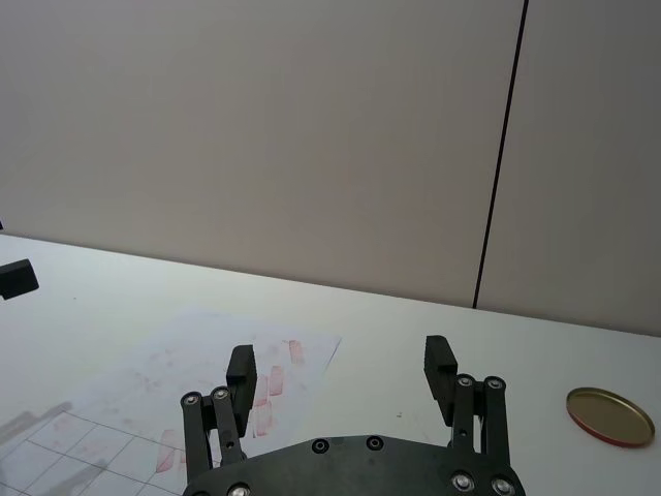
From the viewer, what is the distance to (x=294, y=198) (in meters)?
0.526

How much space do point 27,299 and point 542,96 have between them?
2.086 ft

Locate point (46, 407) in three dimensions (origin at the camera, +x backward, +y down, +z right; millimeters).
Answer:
(-356, 141, -250)

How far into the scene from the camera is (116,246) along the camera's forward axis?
0.642 m

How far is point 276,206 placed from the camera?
0.538m

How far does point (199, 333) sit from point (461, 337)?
0.290m

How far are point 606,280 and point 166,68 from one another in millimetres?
581

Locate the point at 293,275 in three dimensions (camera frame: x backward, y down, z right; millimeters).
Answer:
(-570, 38, -50)

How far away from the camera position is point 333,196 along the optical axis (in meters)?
0.510

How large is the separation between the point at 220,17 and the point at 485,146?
0.335 meters

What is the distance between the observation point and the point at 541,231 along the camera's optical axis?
0.452m

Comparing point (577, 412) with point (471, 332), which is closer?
point (577, 412)

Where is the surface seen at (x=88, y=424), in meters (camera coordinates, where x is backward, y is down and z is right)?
(-0.341, 0.149, -0.205)

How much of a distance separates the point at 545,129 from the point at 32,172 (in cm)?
72.5

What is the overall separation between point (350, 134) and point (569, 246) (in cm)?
27.6

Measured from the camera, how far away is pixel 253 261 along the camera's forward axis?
58.2 cm

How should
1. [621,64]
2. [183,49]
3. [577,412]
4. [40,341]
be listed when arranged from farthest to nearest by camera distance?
[183,49]
[40,341]
[621,64]
[577,412]

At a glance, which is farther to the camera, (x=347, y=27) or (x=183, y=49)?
(x=183, y=49)

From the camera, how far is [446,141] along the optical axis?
17.57 inches

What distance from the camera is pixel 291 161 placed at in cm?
50.8

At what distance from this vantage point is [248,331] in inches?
18.03

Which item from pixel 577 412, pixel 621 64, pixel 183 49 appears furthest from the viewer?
pixel 183 49

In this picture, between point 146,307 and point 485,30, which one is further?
point 146,307
